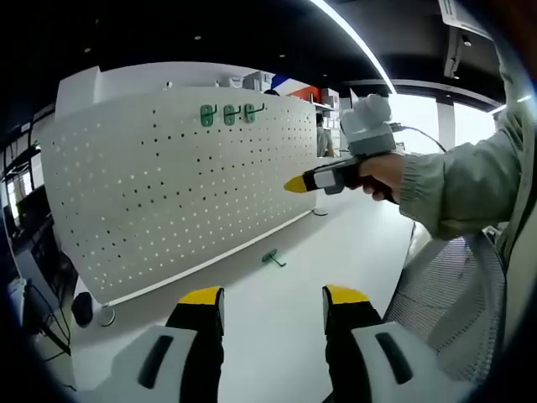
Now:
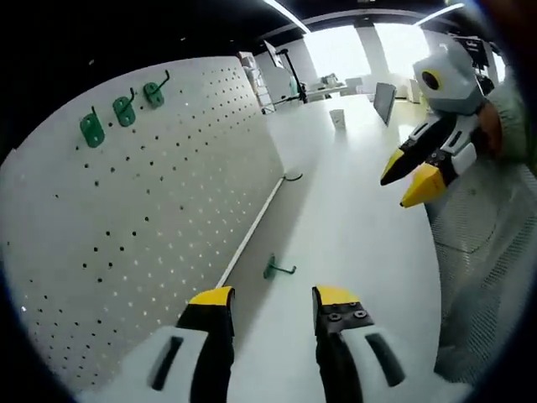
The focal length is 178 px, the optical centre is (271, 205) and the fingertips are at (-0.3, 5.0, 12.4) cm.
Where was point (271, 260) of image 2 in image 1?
[272, 252]
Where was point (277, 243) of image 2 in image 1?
[283, 245]
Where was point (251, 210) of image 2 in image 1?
[277, 218]
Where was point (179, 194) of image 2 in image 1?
[238, 181]
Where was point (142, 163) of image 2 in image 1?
[226, 151]
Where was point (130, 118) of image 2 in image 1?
[231, 121]
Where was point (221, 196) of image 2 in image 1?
[262, 197]
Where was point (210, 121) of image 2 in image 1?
[277, 146]
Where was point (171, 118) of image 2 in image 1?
[254, 133]
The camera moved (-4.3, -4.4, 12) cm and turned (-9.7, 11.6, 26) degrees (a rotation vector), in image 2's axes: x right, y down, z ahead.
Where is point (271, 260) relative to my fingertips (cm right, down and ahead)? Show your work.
Same point in image 1: (272, 252)
Lens distortion: small
Without the rotation = (272, 252) rotated by (9.7, -11.6, -26) degrees = (251, 225)
Shift in y = 225 - 260 = -35 px
Pixels from centre = 225 - 205 = 20 px
Depth = (focal length · move down - pixels from centre · move ahead) / shift = (178 · (-4.4) - 20 · 12) / (-35) = (-783.2 - 240) / (-35) = -1023.2 / (-35) = 29.2 cm
Right of the camera ≈ -0.1 cm
Down from the camera ≈ 9.3 cm
Offset = (right, down, depth) - fingertips = (-0.1, 9.3, 29.2) - (-0.3, 5.0, 12.4) = (0.2, 4.3, 16.8) cm
Between the fingers? no
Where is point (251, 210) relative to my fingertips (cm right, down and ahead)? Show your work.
Same point in image 1: (277, 218)
Lens distortion: small
Without the rotation = (277, 218) rotated by (9.7, -11.6, -26) degrees = (240, 193)
Shift in y = 193 - 210 = -17 px
Pixels from centre = 193 - 205 = -12 px
Depth = (focal length · move down - pixels from centre · move ahead) / shift = (178 · (-4.4) - (-12) · 12) / (-17) = (-783.2 - (-144)) / (-17) = -639.2 / (-17) = 37.6 cm
Right of the camera = (x - centre x) · depth / focal length = (251 - 271) · 37.6 / 178 = -4.2 cm
Down from the camera = (y - centre y) · depth / focal length = (210 - 205) · 37.6 / 178 = 1.1 cm
Offset = (right, down, depth) - fingertips = (-4.2, 1.1, 37.6) - (-0.3, 5.0, 12.4) = (-3.9, -3.9, 25.2) cm
Between the fingers? no
